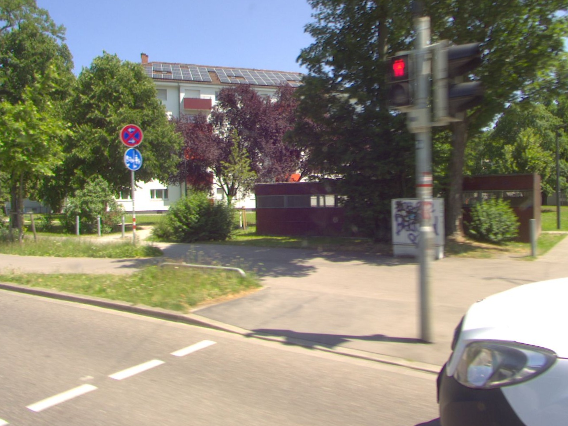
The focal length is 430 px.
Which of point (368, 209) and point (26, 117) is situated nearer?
point (368, 209)

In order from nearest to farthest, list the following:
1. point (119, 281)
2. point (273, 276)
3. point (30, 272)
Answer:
point (119, 281) → point (273, 276) → point (30, 272)

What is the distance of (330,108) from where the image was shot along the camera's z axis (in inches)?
478

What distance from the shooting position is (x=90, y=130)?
79.2 feet

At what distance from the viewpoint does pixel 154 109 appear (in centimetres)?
2606

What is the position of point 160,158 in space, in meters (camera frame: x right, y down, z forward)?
(-7.22, -3.09, 25.36)

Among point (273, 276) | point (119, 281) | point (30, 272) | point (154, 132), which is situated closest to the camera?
point (119, 281)

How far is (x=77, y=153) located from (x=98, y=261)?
1486 centimetres

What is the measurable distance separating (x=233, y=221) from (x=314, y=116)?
6773 millimetres

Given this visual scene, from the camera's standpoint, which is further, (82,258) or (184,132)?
(184,132)

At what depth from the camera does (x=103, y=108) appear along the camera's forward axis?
2487 cm

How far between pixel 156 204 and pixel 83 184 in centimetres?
2359

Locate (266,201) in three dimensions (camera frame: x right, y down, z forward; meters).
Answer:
(-0.79, -0.52, 19.75)

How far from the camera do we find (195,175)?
3505 cm

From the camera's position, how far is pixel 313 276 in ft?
27.2

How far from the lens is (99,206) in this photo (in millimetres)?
21643

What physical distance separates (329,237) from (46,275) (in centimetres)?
1094

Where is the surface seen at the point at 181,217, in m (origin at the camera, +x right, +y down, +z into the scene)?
(-3.73, 0.14, 15.75)

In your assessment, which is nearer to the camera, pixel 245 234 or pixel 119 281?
pixel 119 281

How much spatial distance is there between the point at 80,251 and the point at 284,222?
8705 millimetres

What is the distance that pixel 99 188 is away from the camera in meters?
21.9

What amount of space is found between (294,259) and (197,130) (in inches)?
951

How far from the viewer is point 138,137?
12.1 meters
